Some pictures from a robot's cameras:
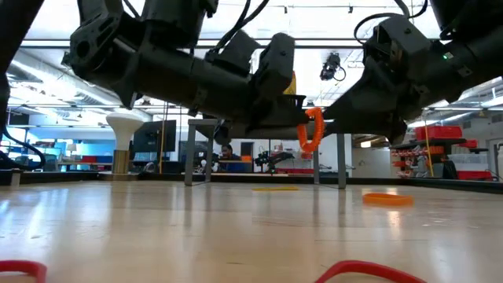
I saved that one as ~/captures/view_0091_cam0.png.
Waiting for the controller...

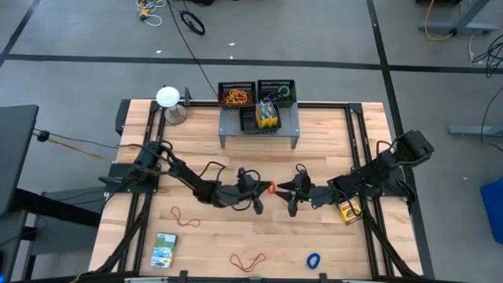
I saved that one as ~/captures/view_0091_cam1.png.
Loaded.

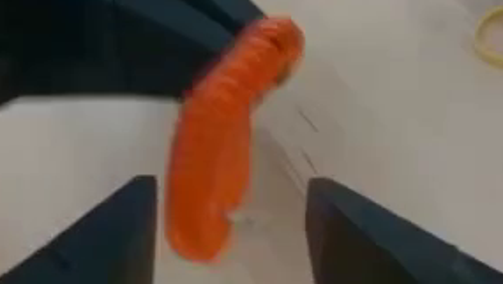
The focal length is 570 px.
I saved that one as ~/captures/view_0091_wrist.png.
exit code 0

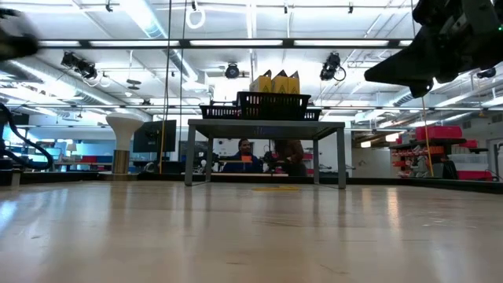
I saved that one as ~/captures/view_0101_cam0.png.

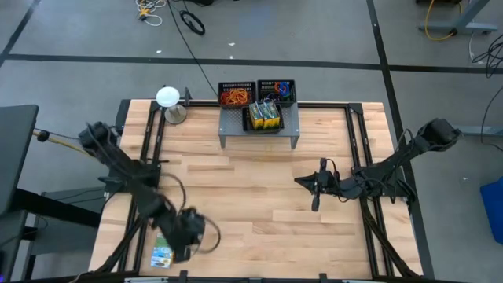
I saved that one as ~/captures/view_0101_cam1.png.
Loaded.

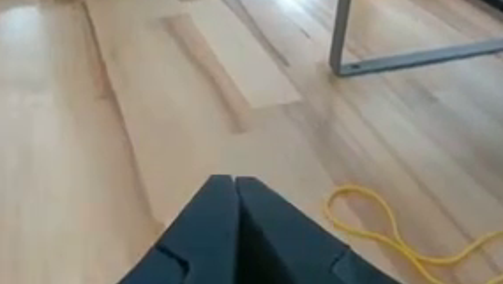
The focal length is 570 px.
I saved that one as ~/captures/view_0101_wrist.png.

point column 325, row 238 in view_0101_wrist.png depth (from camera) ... 8.1 cm
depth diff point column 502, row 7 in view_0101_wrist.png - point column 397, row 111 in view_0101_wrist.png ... 15.1 cm
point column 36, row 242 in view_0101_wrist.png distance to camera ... 30.9 cm
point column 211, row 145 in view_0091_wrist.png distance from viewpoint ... 10.3 cm
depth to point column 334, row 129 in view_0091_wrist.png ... 23.7 cm
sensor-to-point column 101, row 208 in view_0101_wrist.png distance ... 33.2 cm
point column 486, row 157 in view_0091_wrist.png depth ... 21.2 cm
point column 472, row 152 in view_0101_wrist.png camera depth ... 39.5 cm
